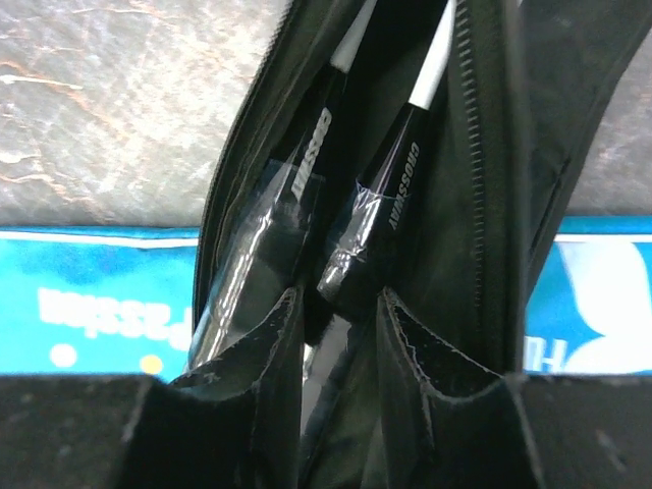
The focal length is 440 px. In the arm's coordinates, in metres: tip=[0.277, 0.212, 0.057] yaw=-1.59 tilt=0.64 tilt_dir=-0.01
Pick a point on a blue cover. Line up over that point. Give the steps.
Blue cover: pixel (45, 300)
Going straight down, the gripper lands at: (342, 295)
Offset right in the image ≈ -0.124 m
Offset up in the image ≈ -0.012 m
Image right, in the arm's axes = (cos(yaw), sin(yaw)) = (cos(-1.59), sin(-1.59)) = (-0.019, -1.000)
Image up, in the arm's axes = (-sin(yaw), cos(yaw)) = (1.000, -0.019)
Move = offset right * image right + offset up * image up = -0.124 * (-0.019, -1.000) + (-0.012) * (1.000, -0.019) = (-0.010, 0.124) m
Goal = tip + move = (0.277, 0.212) + (-0.010, 0.124) = (0.267, 0.336) m
Distance to move = sqrt((-0.010)^2 + 0.124^2) = 0.124 m
Already lined up (within 0.02 m)? 0.124 >= 0.02, so no
